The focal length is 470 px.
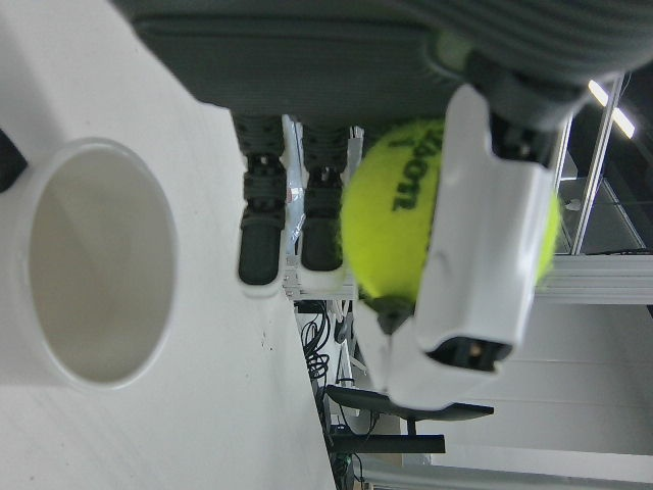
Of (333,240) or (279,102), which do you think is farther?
(333,240)

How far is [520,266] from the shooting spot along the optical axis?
80 mm

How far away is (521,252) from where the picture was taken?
0.260 ft

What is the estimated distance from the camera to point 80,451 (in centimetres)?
28.3

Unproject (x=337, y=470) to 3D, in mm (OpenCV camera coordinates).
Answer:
(21, 528, 1097)

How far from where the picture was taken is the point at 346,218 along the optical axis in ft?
0.382

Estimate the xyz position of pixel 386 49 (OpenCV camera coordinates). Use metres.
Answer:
(0.011, -0.035, 0.086)

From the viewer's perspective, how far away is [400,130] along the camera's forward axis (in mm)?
111

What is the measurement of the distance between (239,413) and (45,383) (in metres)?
0.393

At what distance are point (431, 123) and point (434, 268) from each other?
0.040 meters

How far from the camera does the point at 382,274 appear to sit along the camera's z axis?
111 millimetres

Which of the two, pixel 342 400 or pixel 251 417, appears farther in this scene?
pixel 342 400

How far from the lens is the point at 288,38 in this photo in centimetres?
8.5

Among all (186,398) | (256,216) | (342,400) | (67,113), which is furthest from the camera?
(342,400)

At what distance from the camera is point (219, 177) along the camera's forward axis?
47.9 centimetres

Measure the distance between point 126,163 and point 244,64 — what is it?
122 mm

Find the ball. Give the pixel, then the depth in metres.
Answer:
(393, 219), 0.107 metres

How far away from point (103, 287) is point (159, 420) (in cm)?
18.2
